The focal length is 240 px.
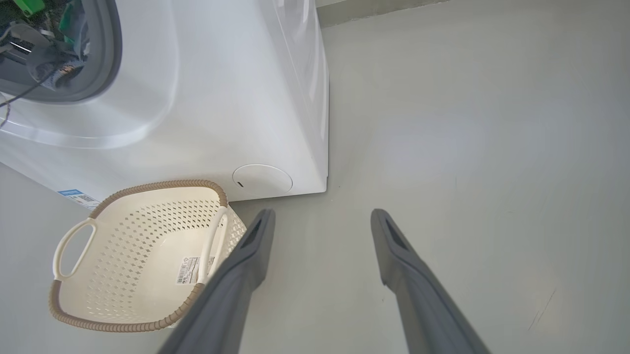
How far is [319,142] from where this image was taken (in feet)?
1.403

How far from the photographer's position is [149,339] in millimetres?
419

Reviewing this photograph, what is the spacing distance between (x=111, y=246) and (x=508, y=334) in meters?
0.669

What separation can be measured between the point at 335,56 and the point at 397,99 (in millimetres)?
298

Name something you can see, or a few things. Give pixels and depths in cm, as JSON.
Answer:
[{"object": "blue label", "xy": [73, 192], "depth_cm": 50.6}, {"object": "washing machine", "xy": [222, 99], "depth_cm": 29.6}, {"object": "round cover", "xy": [262, 178], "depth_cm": 44.4}, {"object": "basket", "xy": [148, 186], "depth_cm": 43.4}, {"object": "grey gasket", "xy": [110, 59], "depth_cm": 27.3}]

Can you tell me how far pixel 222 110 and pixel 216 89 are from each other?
0.033m

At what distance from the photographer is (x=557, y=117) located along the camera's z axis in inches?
18.17

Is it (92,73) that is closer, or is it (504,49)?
(92,73)

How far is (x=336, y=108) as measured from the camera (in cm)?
63.3

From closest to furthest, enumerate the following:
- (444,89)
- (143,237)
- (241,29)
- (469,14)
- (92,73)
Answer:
(241,29) < (92,73) < (143,237) < (444,89) < (469,14)

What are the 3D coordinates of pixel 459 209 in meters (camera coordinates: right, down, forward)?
(0.247, 0.052, 0.412)

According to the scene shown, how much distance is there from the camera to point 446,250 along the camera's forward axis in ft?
1.251

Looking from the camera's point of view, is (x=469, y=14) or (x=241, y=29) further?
(x=469, y=14)

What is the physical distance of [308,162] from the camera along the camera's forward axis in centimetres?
40.2

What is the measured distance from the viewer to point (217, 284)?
2.46 inches

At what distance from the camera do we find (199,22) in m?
0.222

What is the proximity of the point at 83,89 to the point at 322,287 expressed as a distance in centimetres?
44.9

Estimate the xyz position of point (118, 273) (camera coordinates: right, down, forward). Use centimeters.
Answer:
(-38.6, 18.4, 45.7)
